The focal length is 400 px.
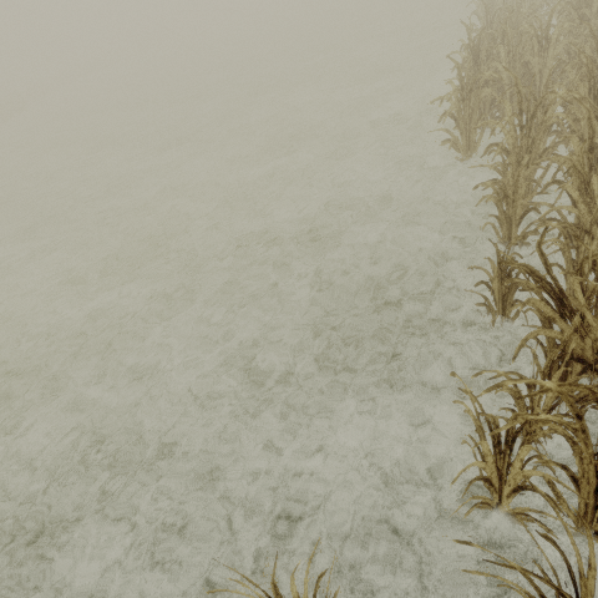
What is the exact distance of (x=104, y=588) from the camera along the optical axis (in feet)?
12.0

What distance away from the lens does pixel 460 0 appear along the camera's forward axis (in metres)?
20.0

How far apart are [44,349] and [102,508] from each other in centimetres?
367

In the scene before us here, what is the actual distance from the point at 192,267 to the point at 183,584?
5066 mm

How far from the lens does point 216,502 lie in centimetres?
400

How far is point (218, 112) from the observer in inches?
655

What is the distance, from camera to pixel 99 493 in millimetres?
4381

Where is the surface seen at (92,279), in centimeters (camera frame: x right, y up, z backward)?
(-440, 42, -816)

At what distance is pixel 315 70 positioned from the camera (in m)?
17.5

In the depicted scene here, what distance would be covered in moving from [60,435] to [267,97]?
1517 centimetres

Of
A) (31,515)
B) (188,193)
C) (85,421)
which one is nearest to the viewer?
(31,515)

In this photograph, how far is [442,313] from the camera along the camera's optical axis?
501cm

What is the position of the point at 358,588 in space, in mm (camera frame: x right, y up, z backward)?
(430, -2168, -3239)

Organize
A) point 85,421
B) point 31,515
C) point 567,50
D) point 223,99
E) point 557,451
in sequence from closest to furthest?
1. point 557,451
2. point 31,515
3. point 85,421
4. point 567,50
5. point 223,99

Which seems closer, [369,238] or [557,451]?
[557,451]

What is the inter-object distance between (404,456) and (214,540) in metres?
1.88

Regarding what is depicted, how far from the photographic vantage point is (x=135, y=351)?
6.02 m

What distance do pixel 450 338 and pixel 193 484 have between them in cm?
319

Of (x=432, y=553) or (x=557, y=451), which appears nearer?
(x=432, y=553)

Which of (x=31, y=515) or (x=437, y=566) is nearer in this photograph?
(x=437, y=566)

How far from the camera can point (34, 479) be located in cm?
474

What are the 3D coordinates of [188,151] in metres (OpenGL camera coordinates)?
(-3.91, 5.24, -13.45)

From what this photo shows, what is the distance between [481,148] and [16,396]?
363 inches
